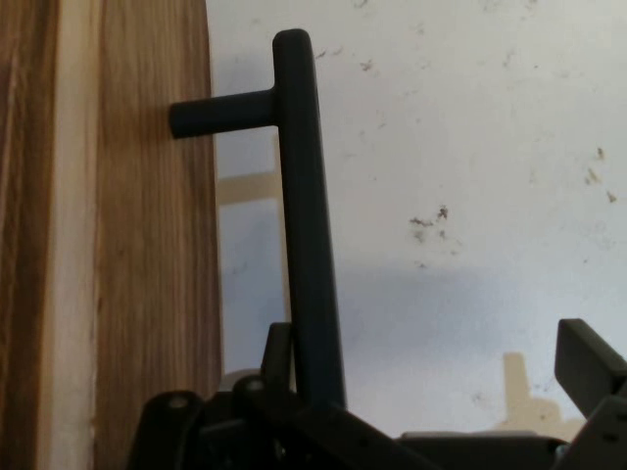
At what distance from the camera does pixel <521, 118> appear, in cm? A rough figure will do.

Pixel <521, 118> sits about 27 cm away.

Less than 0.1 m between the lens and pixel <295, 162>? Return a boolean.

False

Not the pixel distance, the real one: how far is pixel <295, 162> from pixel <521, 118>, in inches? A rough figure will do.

The distance is about 5 in.

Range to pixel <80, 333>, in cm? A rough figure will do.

That's 15 cm.

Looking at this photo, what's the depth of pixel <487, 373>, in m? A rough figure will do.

0.24 m or so.

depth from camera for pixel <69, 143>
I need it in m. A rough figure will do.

Looks like 0.16 m.

